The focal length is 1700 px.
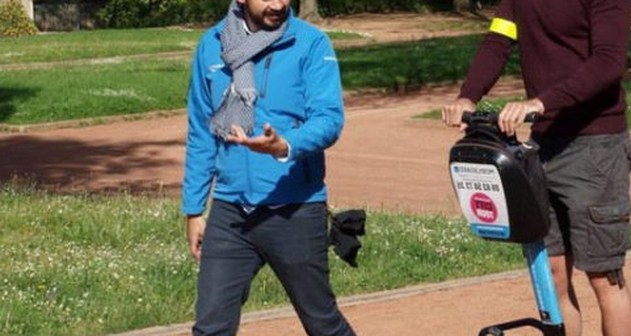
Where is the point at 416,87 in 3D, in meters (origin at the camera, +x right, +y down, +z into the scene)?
(1.55, -1.24, 25.97)

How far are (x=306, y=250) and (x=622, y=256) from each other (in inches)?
42.3

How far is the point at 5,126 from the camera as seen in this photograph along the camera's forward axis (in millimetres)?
20516

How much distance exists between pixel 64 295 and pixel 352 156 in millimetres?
8340

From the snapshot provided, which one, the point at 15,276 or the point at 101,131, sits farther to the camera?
the point at 101,131

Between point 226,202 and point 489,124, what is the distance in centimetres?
115

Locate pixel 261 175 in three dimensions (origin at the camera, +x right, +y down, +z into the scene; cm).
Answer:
(-18, 2, 571)

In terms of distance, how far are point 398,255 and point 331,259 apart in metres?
0.41

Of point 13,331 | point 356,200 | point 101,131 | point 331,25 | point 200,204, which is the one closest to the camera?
point 200,204

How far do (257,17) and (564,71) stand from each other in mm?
1045

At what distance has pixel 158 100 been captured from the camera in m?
22.7

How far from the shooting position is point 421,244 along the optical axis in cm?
1061

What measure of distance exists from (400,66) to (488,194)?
22.6m

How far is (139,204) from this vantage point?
496 inches

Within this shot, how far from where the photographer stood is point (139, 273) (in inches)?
379

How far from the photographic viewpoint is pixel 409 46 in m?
33.8

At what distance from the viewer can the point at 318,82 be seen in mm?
5714

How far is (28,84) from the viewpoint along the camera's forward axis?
80.7 feet

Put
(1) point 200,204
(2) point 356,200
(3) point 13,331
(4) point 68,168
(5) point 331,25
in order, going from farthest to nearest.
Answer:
(5) point 331,25, (4) point 68,168, (2) point 356,200, (3) point 13,331, (1) point 200,204

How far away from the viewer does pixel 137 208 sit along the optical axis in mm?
12228

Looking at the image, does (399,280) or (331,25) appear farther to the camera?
(331,25)

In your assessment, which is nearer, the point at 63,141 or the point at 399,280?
the point at 399,280

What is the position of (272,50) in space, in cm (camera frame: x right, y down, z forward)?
(-15, -40, 572)
